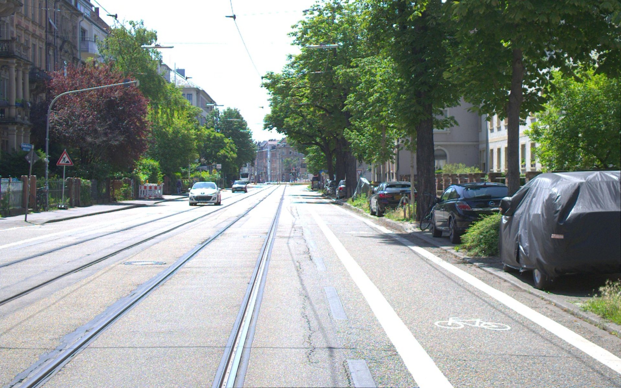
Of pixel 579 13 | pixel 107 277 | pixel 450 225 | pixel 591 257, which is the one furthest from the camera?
pixel 450 225

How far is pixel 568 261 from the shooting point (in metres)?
15.1

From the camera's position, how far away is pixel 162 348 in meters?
10.0

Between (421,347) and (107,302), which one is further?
(107,302)

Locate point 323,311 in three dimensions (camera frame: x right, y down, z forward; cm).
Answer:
(17, 142, 1299)

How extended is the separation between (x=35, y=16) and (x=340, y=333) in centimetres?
6789

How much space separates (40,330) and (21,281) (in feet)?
18.3

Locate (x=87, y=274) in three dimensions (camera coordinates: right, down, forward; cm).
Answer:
(-351, 133, 1764)

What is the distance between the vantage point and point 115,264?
64.9 ft

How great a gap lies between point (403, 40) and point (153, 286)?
2057 centimetres

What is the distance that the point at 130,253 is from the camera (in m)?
22.7

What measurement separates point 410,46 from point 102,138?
119 feet

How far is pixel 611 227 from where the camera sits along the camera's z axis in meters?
15.0

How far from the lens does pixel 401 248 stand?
25.3m

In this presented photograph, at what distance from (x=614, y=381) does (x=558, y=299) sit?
6134mm

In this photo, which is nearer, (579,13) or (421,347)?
(421,347)

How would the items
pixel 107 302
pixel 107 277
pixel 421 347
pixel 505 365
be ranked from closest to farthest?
pixel 505 365 < pixel 421 347 < pixel 107 302 < pixel 107 277

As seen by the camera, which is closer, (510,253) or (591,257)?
(591,257)

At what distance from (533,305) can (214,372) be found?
6.79m

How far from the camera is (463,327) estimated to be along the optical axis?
39.3 feet

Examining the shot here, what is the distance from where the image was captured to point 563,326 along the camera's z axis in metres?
12.6

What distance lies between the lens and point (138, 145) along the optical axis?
6914 cm

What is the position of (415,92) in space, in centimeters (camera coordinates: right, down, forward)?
(328, -297, 3395)
